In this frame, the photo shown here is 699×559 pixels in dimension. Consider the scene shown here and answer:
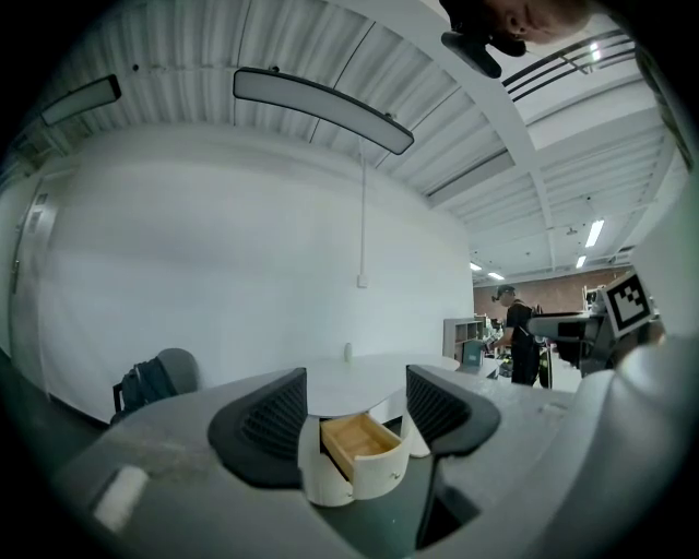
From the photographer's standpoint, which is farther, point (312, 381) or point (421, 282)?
point (421, 282)

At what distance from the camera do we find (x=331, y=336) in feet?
3.475

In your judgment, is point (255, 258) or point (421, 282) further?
point (421, 282)

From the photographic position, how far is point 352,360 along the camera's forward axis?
102.7 cm

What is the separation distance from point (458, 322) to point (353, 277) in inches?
49.42

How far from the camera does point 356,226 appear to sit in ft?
4.154

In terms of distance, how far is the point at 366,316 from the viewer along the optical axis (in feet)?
3.935

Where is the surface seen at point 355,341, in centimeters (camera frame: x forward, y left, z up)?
(113.2, -2.1, -42.0)

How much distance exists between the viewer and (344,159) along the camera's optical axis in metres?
1.317

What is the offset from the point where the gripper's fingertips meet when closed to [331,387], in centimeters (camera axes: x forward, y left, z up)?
(52.7, 9.9, -39.9)

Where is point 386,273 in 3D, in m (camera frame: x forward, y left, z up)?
(1.336, -0.276, 0.071)

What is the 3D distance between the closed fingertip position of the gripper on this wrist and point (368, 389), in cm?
65.5

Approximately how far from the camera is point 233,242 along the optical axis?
854 mm

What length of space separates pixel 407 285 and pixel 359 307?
53.1 centimetres

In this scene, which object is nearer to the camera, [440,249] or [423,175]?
[423,175]

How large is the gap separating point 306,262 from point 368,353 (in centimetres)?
79.0

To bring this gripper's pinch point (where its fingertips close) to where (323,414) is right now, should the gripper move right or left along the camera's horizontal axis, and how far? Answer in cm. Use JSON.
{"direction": "left", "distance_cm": 9.8}

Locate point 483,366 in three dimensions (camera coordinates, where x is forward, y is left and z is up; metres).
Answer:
(1.505, -1.527, -0.986)

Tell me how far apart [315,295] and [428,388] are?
39.55 inches

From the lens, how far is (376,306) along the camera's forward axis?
1.250 meters

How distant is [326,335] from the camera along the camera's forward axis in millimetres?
1041

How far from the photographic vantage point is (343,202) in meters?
1.245

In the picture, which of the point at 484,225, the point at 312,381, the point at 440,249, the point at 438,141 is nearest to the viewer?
the point at 312,381

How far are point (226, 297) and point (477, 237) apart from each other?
11.856 feet

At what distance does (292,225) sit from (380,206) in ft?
2.708

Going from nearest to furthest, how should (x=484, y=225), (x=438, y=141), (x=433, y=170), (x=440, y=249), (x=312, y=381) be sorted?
(x=312, y=381) → (x=438, y=141) → (x=433, y=170) → (x=440, y=249) → (x=484, y=225)

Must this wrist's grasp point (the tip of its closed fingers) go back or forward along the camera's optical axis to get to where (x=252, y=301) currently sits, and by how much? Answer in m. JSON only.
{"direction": "forward", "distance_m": 0.761}
